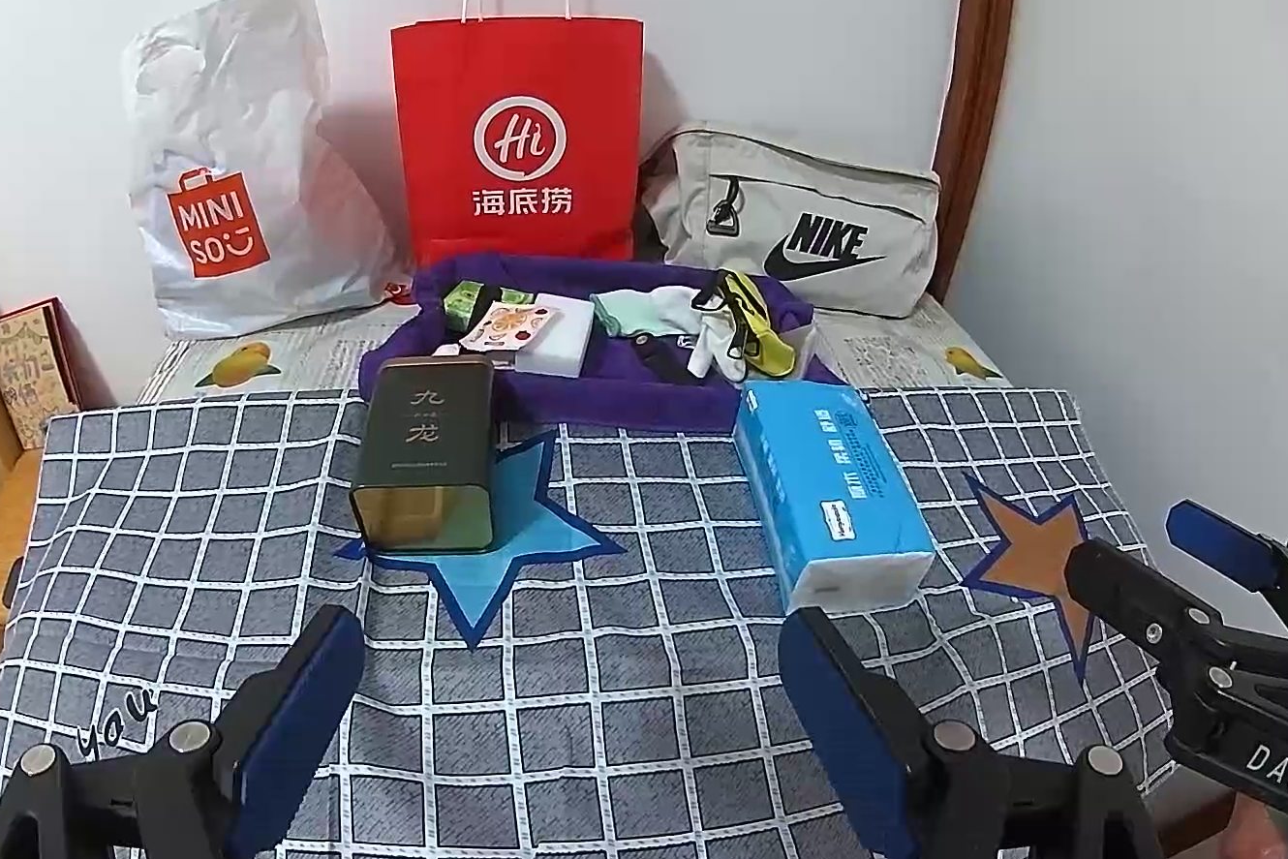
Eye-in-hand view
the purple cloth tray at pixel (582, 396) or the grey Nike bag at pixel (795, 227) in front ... purple cloth tray
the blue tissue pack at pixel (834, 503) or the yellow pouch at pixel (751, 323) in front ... blue tissue pack
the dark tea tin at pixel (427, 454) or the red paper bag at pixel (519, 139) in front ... dark tea tin
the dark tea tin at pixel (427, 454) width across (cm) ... 8
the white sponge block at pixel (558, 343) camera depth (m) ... 0.46
